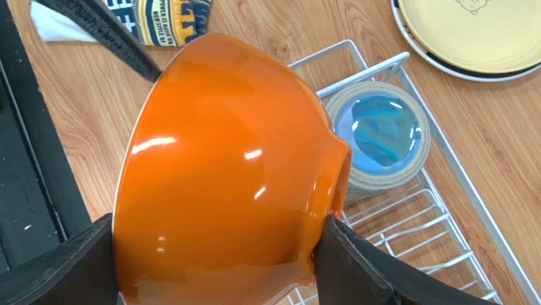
[request] how far between the point at [377, 219] and the orange bowl at [226, 166]
I need it in cm. Return JSON.
[reply] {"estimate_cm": 38.2}
[request] Assess if the point at [343, 11] is at a larger distance from the camera than the orange bowl at [226, 166]. Return JSON.
[reply] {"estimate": true}
[request] Find the distance between the point at [151, 107] and the camera. I need it in cm. Return JSON.
[reply] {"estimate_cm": 12.1}
[request] Give me the depth of the point at [346, 277]. I need it in cm. Return JSON.
[reply] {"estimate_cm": 10.2}
[request] Which object, the point at [77, 174] or the point at [478, 4], has more distance to the camera? Return JSON.
[reply] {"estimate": "point at [478, 4]"}
[request] Is it more than 78 cm from the camera to the point at [377, 219]? Return JSON.
[reply] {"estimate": false}
[request] If you measured straight from the point at [151, 107] to the point at [346, 277] with a ruler, what would you get (cm)? Return JSON.
[reply] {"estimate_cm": 7.0}
[request] What's the range from the camera to the point at [295, 99] (cm)? Return JSON.
[reply] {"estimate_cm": 14.0}
